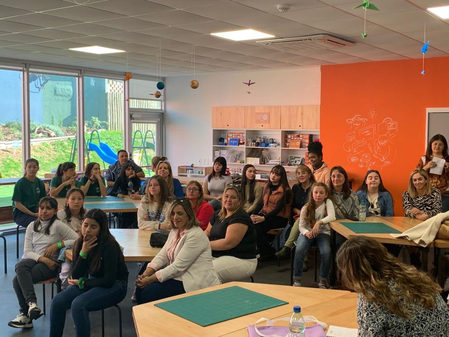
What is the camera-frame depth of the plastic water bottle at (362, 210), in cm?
539.5
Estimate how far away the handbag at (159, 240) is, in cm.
430.1
